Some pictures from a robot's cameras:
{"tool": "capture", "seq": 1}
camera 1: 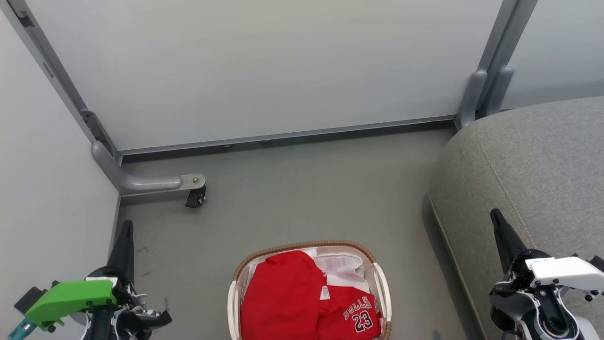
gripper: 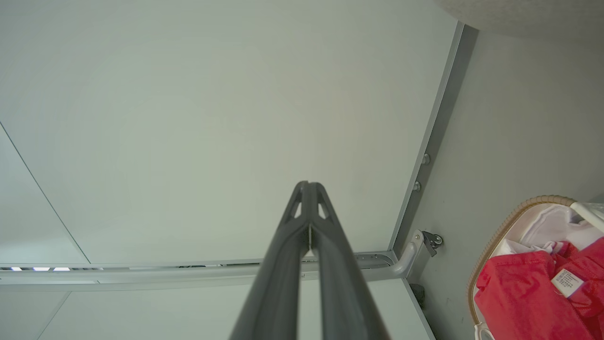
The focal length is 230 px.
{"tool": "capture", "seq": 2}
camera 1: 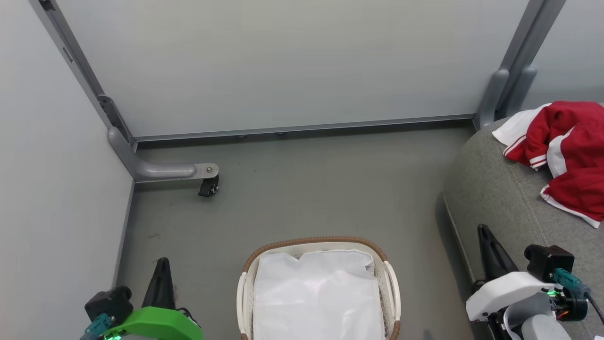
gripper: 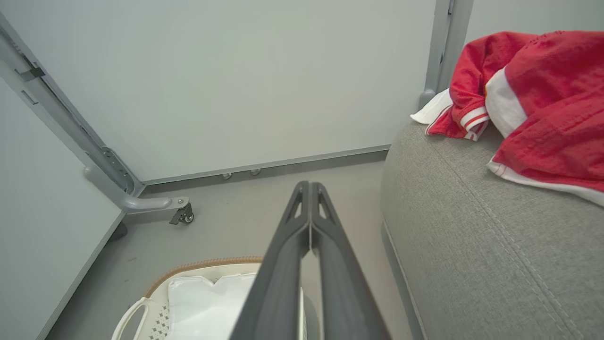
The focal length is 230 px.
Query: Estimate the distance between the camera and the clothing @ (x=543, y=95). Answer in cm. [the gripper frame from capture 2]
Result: 19.3
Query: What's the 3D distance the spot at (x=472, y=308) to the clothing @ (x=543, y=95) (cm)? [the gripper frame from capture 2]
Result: 20.3
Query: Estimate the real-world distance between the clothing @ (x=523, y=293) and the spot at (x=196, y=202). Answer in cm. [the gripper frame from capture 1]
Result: 77.8
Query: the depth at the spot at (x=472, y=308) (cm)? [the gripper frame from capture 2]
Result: 20.9
